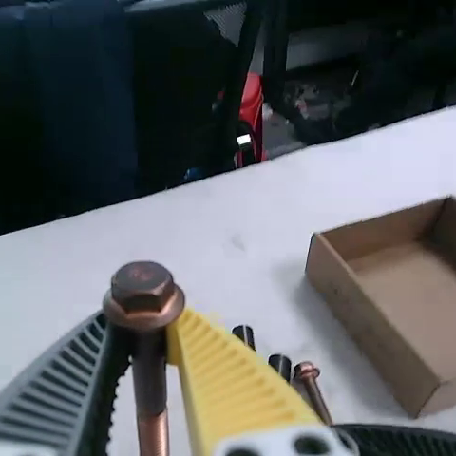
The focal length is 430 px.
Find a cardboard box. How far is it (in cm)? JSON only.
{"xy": [389, 273], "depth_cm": 44.8}
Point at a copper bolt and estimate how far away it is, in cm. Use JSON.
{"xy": [307, 372], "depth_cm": 35.1}
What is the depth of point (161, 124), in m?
0.761
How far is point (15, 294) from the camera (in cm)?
47.8
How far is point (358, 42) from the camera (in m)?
2.299
